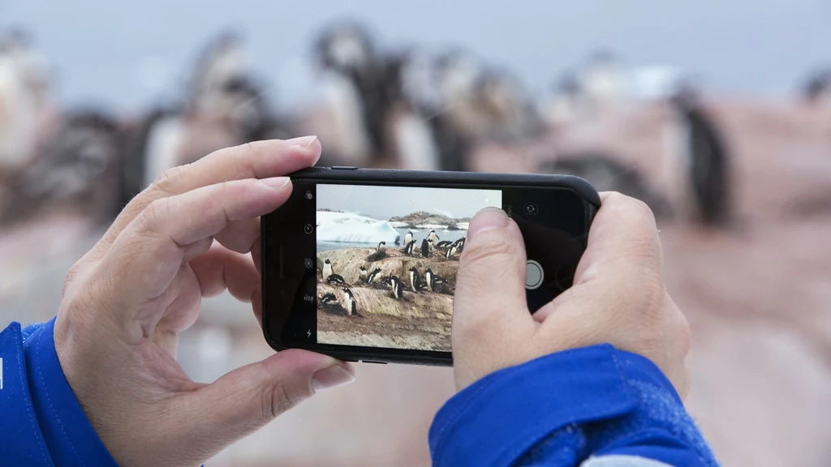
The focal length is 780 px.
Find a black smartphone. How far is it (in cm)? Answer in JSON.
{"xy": [404, 254], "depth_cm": 32.4}
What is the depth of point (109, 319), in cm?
28.7
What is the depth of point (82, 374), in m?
0.296
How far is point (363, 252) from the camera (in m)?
0.328
